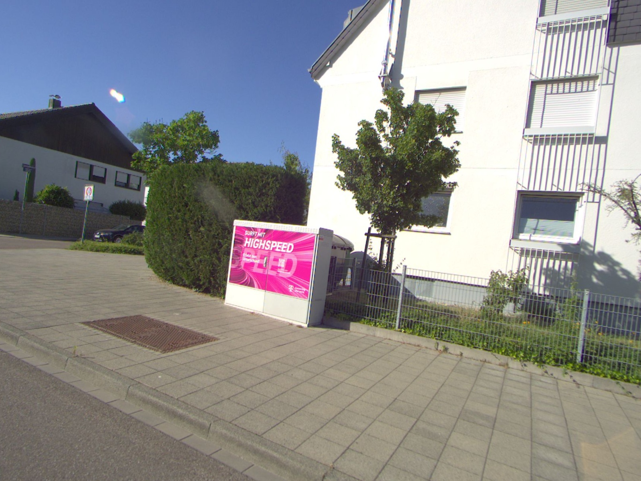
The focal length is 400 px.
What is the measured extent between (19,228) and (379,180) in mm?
23467

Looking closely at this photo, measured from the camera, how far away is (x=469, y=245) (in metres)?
11.1

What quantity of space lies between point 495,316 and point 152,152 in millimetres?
16642

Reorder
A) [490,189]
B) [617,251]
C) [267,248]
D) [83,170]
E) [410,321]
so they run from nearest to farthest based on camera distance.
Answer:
1. [410,321]
2. [267,248]
3. [617,251]
4. [490,189]
5. [83,170]

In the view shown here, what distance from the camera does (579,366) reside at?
5.40 m

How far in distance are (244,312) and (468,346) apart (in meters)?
3.87

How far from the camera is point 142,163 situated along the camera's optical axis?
728 inches

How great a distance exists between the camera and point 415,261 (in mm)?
11730

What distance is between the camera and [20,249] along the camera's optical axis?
606 inches

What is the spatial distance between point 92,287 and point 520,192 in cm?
1055

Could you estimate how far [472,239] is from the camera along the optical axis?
1106 cm

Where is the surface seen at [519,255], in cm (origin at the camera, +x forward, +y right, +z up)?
(1051, 516, -38)

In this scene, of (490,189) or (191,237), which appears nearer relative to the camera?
(191,237)

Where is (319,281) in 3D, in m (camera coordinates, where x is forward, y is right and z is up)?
(6.86, -0.02, -0.68)

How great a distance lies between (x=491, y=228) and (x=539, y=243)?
120cm

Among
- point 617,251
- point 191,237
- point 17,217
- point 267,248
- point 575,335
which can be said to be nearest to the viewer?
point 575,335

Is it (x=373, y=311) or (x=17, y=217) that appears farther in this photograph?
(x=17, y=217)

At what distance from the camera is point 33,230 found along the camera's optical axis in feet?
75.5

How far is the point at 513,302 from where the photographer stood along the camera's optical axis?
6.13 m

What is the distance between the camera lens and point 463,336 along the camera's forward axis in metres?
6.24

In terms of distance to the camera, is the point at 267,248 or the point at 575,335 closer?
the point at 575,335

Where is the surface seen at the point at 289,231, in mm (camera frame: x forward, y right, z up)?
(7073, -569, 147)

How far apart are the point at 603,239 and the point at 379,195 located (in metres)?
5.82
